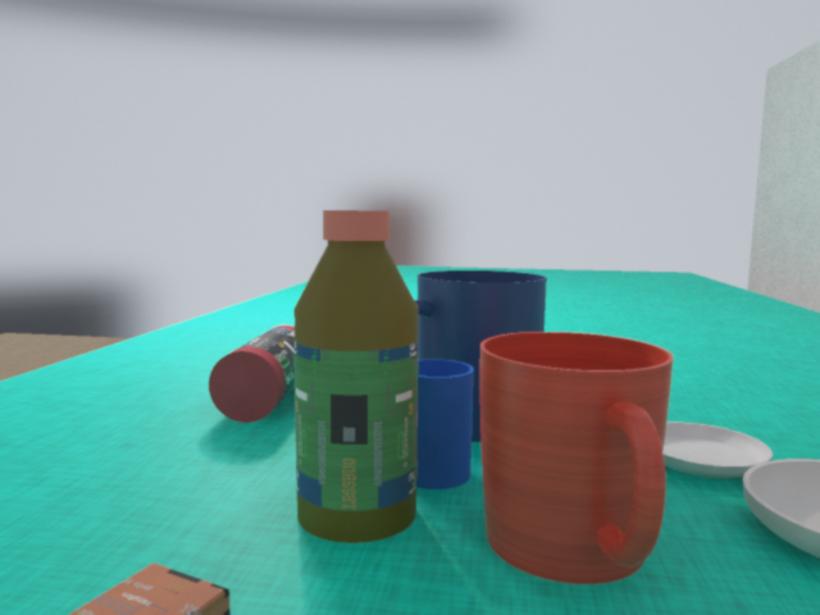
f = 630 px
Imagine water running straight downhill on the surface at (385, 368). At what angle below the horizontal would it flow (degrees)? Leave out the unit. 90
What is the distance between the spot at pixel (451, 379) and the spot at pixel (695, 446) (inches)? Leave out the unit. 6.9
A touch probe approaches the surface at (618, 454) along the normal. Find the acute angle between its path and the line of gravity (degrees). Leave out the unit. 87
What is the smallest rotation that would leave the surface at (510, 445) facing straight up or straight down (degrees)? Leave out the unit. 87
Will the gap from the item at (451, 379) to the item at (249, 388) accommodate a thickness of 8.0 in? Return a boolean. false
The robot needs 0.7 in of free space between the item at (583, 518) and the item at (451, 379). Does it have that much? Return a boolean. true
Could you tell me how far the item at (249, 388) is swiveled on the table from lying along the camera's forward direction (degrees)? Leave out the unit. 5
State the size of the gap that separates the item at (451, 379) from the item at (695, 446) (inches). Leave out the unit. 4.1
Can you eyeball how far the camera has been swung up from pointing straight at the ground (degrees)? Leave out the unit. 82
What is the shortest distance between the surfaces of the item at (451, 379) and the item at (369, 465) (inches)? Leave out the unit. 0.5
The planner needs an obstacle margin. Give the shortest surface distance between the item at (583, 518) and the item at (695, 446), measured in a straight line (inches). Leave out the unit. 2.7
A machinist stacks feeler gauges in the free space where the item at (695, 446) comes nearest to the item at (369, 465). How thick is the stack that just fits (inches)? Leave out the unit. 5.8
